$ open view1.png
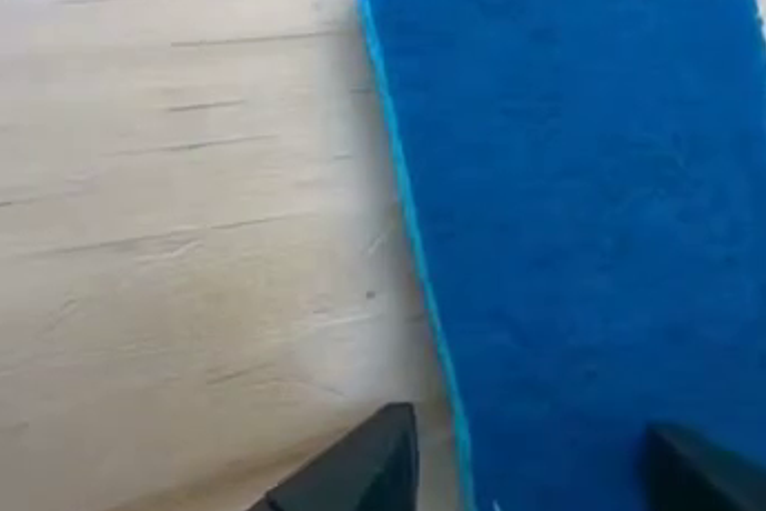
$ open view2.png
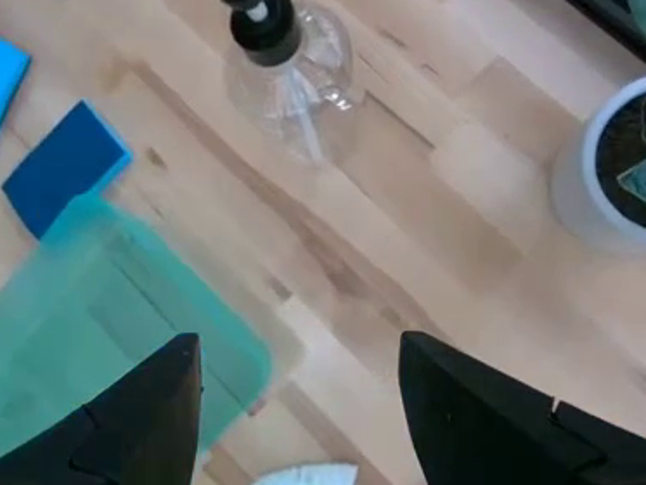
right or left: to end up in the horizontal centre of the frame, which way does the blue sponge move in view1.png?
Left

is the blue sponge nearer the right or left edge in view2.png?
Left

